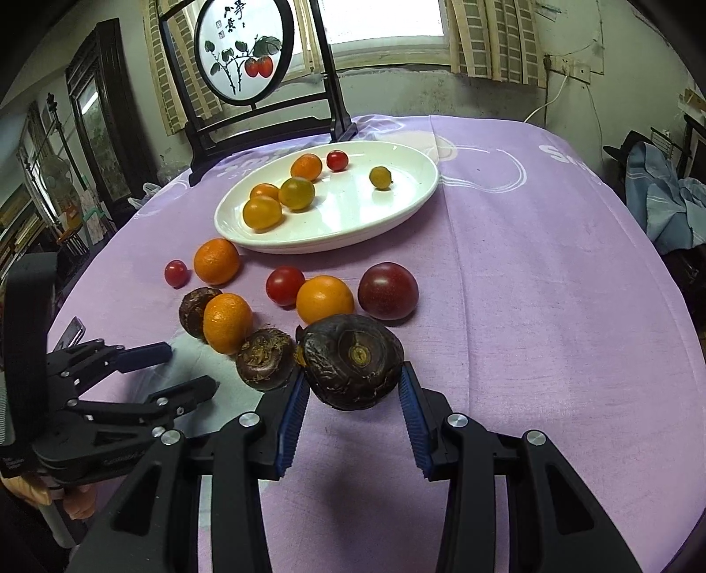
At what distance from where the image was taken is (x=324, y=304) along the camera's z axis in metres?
0.167

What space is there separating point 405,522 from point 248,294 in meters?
0.207

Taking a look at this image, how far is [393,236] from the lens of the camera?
0.797ft

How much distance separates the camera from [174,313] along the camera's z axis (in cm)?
22.7

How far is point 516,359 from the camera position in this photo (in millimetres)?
145

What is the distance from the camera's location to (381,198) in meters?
0.280

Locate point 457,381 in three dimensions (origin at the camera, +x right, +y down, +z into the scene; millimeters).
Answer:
(60, 48, 147)

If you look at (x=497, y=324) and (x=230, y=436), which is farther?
(x=497, y=324)

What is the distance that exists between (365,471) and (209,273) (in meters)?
0.203

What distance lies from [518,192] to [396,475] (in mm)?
302

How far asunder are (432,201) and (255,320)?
0.692 feet

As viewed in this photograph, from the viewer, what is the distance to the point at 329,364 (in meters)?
0.104

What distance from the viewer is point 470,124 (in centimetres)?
40.8

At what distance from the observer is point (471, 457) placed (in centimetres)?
5.9

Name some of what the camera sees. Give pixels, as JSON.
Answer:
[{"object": "dark brown water chestnut", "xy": [350, 361]}, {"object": "black-framed round screen", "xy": [245, 48]}]

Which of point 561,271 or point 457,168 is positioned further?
point 457,168

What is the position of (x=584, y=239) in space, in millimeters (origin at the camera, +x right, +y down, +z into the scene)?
(229, -61, 192)

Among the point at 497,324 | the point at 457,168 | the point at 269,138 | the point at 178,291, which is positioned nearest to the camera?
the point at 497,324
